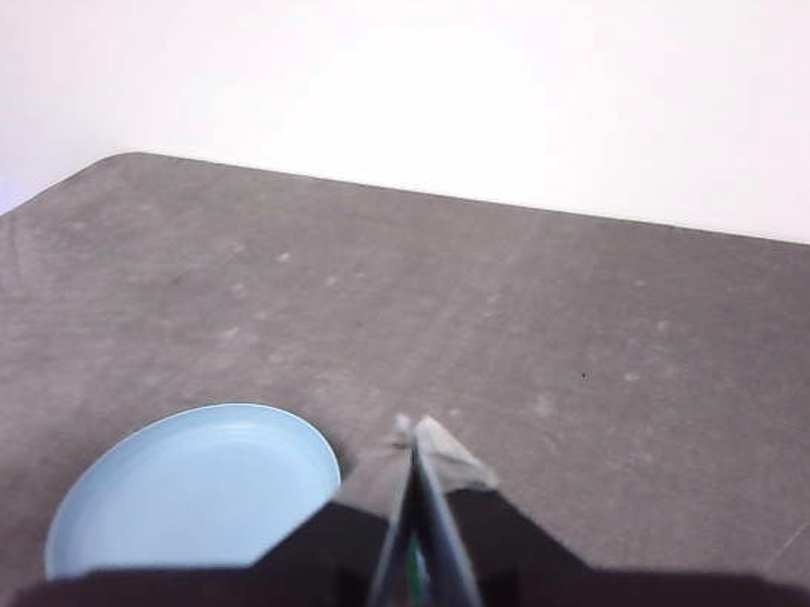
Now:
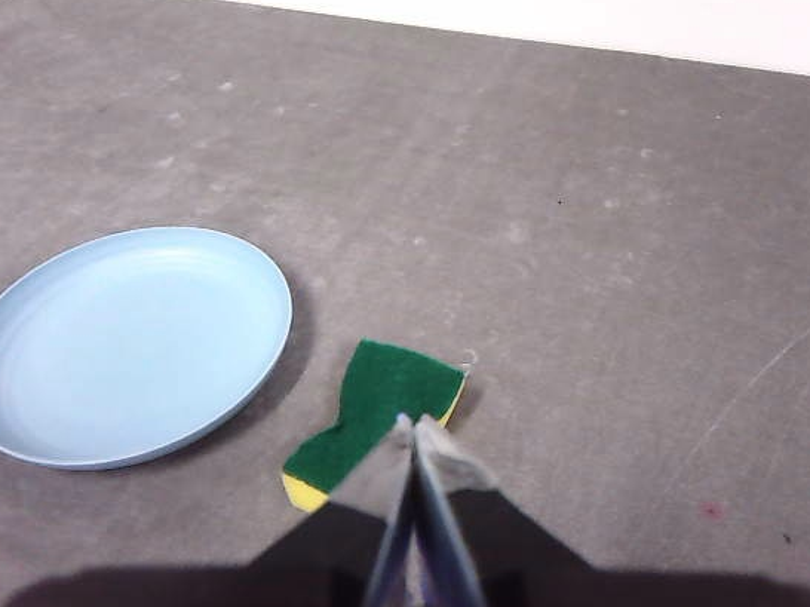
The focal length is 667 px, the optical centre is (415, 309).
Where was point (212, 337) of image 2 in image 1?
[269, 511]
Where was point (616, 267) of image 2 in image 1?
[637, 443]
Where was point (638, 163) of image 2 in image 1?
[656, 336]
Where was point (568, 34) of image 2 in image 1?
[589, 206]
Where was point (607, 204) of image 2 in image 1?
[628, 377]
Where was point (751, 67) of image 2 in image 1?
[760, 237]
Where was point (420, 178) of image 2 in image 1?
[456, 349]
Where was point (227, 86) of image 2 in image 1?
[285, 257]
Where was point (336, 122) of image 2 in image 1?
[380, 292]
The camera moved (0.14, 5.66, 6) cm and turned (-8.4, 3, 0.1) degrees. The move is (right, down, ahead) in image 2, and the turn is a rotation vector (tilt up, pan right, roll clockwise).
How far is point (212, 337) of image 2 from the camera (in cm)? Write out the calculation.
In image 1: (269, 511)
Lens distortion: small
With the camera's turn undone = (269, 511) rotated by (8.4, -3, -0.1) degrees = (238, 410)
Disparity in y = 410 - 337 = 73 px
Pixels from centre = 410 - 309 = 101 px
Depth = (focal length * move down - pixels from centre * move ahead) / disparity = (667 * 5.66 - 101 * 6) / 73 = (3775.22 - 606) / 73 = 3169.22 / 73 = 43.4 cm
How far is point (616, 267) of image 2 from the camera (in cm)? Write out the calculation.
In image 1: (637, 443)
Lens distortion: small
With the camera's turn undone = (637, 443) rotated by (8.4, -3, -0.1) degrees = (595, 342)
Disparity in y = 342 - 267 = 75 px
Pixels from centre = 342 - 309 = 33 px
Depth = (focal length * move down - pixels from centre * move ahead) / disparity = (667 * 5.66 - 33 * 6) / 75 = (3775.22 - 198) / 75 = 3577.22 / 75 = 47.7 cm
